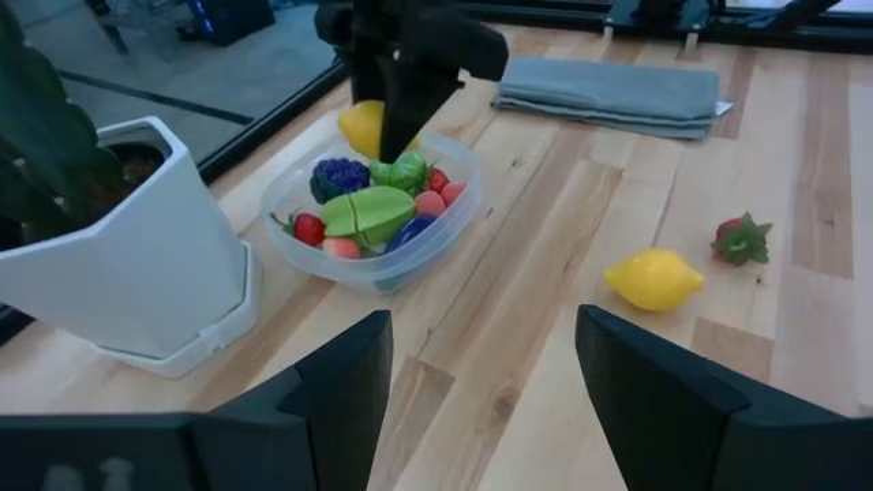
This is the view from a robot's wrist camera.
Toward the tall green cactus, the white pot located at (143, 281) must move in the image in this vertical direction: up.
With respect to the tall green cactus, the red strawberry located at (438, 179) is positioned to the right in the frame.
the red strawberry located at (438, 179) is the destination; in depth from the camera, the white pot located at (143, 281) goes farther
